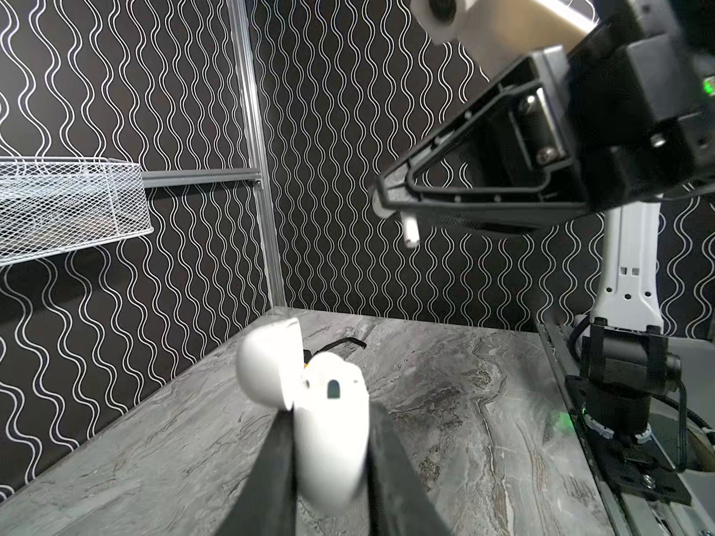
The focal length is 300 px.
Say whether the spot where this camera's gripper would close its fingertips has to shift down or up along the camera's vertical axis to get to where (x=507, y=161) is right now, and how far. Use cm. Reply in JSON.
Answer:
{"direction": "up", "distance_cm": 9.1}

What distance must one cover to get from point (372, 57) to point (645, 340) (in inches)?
27.85

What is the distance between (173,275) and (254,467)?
73.6 cm

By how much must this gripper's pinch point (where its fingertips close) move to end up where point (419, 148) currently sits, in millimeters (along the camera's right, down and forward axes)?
(34, -95, 34)

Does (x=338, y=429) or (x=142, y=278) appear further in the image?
(x=142, y=278)

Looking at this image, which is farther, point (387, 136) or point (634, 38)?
point (387, 136)

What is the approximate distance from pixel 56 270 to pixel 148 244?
6.53 inches

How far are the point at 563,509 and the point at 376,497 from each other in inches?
16.96

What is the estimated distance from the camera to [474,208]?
0.419 feet

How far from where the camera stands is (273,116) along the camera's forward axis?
862mm

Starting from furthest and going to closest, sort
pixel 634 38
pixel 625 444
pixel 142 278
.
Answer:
pixel 142 278 > pixel 625 444 > pixel 634 38

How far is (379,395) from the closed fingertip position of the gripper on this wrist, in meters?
0.487

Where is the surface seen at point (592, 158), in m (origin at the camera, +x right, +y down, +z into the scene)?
(0.088, -0.039, 0.118)

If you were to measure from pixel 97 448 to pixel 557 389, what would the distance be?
767mm

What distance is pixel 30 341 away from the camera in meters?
0.442

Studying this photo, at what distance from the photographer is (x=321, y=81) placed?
2.534ft

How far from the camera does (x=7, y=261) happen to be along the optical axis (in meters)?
0.317

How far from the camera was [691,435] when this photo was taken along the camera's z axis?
1.441 feet

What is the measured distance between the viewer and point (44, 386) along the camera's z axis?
0.459 meters

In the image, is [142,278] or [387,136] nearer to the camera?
[142,278]

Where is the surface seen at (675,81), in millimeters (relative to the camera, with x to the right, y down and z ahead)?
(103, -57, 103)

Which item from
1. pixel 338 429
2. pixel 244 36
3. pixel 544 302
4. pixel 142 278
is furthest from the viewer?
pixel 244 36

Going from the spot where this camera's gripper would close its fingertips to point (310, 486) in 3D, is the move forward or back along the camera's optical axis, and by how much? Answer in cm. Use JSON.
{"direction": "back", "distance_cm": 3.0}

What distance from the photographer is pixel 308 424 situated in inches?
2.98

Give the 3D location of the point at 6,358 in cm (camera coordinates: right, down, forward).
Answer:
(-52.4, 12.7, 41.7)

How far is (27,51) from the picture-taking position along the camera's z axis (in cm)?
41.6
